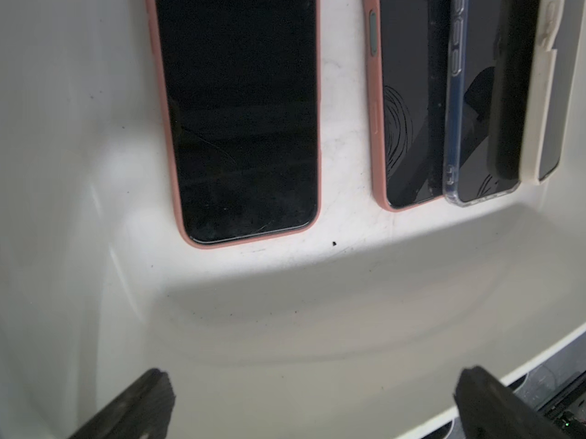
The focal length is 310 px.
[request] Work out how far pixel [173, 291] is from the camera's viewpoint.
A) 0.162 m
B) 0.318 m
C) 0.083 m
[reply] A
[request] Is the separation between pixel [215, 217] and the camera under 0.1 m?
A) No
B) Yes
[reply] A
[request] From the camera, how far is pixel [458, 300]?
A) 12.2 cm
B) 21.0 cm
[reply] B
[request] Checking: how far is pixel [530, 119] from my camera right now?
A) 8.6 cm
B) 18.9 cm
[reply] B
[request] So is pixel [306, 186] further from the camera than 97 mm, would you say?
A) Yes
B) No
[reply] A
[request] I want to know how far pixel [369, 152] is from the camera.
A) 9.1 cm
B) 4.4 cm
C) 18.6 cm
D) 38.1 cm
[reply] C
